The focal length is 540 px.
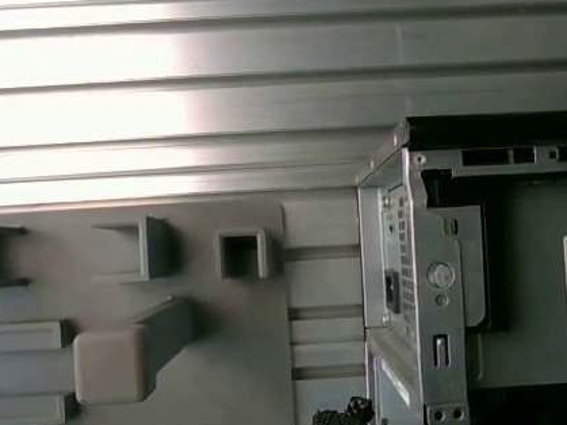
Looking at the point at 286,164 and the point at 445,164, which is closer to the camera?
the point at 445,164

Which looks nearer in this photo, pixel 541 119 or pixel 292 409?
pixel 541 119

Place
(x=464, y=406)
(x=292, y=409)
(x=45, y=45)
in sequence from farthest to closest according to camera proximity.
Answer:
(x=45, y=45) > (x=292, y=409) > (x=464, y=406)

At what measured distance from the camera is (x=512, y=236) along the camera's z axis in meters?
0.20

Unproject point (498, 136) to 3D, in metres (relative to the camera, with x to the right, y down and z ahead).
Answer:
(0.078, -0.028, 0.190)

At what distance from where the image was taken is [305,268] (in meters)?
0.36

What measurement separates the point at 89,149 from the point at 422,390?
27.7 cm

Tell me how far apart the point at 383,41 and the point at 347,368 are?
0.22 m

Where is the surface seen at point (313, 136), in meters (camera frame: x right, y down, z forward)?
(0.020, -0.051, 0.363)

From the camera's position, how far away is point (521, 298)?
0.650ft

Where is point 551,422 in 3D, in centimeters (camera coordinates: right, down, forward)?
(17.0, 13.4, 32.8)

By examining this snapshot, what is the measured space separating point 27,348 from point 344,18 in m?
0.30

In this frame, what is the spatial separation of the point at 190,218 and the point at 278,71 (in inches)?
4.56

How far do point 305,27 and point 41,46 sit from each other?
180 millimetres

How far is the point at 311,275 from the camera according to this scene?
35.8 cm

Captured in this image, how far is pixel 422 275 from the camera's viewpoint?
18.7 centimetres

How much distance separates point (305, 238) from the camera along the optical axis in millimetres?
360

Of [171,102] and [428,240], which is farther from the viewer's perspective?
[171,102]

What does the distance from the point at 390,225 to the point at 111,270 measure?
18.3cm

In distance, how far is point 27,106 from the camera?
1.217ft

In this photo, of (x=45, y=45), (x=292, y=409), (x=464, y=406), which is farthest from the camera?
(x=45, y=45)

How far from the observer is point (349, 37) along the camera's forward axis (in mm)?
366

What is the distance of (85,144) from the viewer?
14.51 inches
